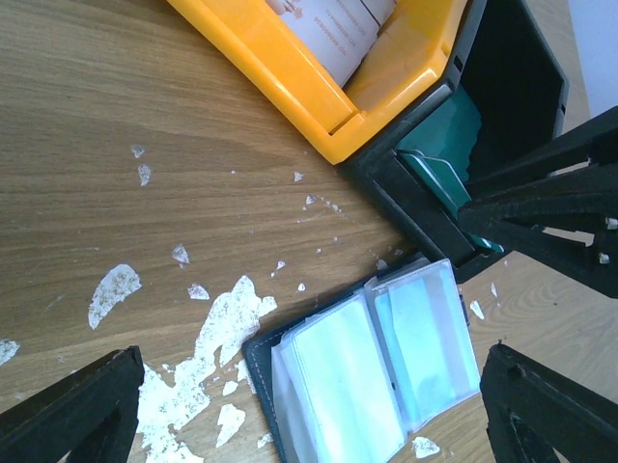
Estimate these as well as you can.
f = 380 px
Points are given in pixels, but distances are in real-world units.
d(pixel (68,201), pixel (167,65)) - 3.2in
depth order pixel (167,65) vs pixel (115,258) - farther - Pixel (167,65)
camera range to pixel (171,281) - 6.6in
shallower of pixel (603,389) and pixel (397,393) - Pixel (397,393)
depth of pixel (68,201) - 5.8in
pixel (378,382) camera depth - 8.5in
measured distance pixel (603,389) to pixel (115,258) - 21.8in
